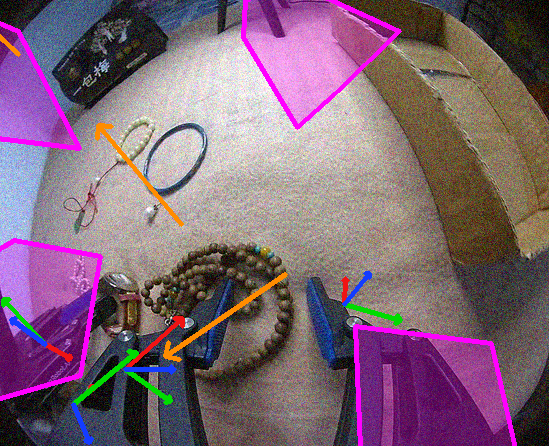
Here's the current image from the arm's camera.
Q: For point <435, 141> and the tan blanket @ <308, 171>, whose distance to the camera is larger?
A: tan blanket @ <308, 171>
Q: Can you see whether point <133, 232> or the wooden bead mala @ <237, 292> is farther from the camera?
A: point <133, 232>
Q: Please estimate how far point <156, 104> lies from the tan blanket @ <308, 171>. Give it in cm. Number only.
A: 20.3
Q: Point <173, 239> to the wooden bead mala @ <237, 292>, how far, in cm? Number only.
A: 6.2
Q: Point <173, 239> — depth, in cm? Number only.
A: 14.4
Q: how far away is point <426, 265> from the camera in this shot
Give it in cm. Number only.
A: 10.2
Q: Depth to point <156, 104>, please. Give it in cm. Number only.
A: 19.3
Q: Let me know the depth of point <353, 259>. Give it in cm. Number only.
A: 11.4
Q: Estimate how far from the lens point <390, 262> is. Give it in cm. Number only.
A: 10.9
